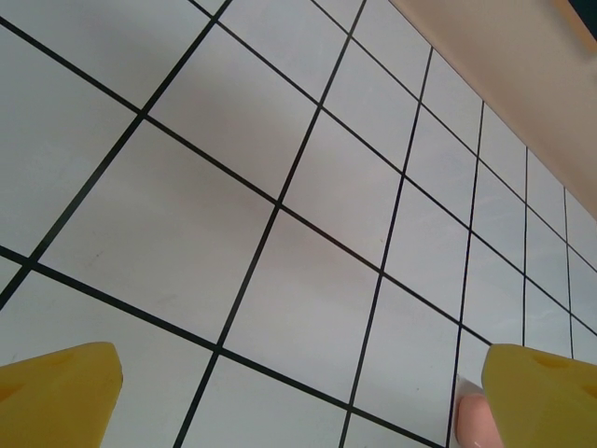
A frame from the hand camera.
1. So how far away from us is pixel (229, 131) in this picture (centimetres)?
24.5 cm
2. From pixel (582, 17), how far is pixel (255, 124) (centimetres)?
39.1 cm
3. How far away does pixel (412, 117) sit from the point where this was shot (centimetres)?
36.7 cm
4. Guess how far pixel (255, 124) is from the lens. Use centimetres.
25.8 cm
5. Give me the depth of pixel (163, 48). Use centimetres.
23.4 cm
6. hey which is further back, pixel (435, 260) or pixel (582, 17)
pixel (582, 17)
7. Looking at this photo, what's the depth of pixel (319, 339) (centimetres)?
24.0 cm
